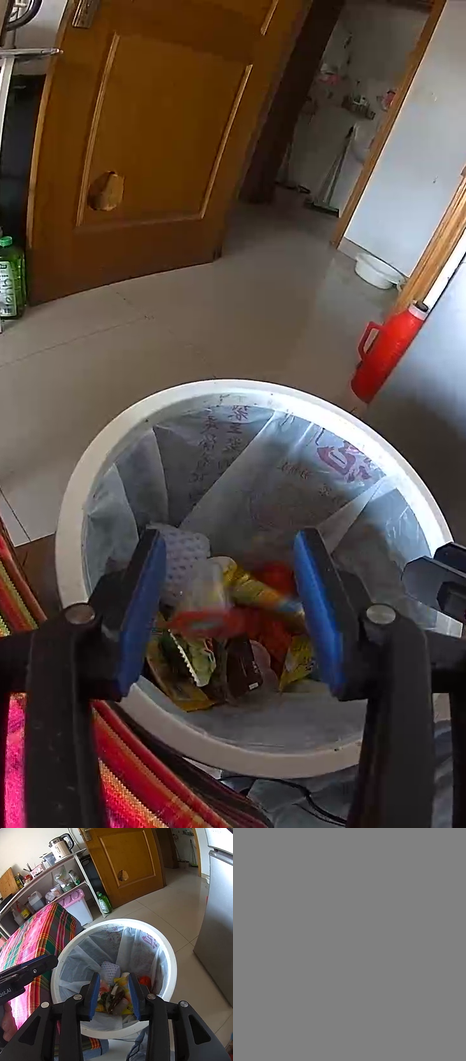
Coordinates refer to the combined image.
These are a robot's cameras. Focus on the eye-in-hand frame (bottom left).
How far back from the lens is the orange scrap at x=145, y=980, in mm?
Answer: roughly 293 millimetres
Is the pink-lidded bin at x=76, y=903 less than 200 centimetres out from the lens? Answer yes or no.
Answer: yes
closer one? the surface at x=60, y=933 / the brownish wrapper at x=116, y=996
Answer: the brownish wrapper at x=116, y=996
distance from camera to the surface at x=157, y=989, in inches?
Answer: roughly 9.1 inches
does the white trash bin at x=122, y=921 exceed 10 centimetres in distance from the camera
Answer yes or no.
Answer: yes
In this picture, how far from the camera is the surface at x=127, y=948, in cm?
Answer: roughly 28.6 centimetres
